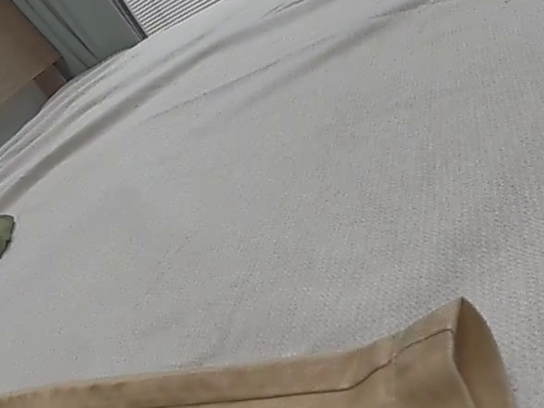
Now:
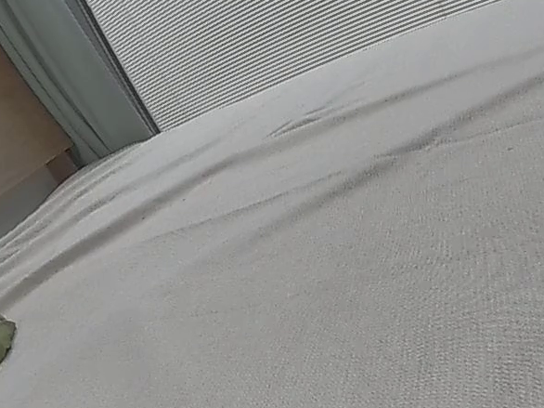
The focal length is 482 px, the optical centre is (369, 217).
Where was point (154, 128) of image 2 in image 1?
[142, 34]
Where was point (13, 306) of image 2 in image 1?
[11, 204]
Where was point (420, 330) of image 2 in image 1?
[420, 150]
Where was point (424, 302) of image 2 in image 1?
[424, 128]
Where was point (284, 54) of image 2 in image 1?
out of view
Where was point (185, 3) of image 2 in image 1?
out of view
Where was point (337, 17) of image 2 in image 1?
out of view
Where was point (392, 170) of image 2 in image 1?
[387, 29]
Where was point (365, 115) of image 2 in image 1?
out of view
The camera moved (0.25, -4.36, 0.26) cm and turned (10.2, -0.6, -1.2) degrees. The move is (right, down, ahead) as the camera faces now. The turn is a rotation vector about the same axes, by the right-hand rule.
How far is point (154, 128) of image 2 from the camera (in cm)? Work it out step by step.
Same point in image 1: (142, 34)
Lens distortion: too large to triangulate
Depth by eye ≈ 130.7 cm
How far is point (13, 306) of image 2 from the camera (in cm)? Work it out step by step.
Same point in image 1: (11, 204)
Lens distortion: too large to triangulate
Depth by eye ≈ 53.6 cm
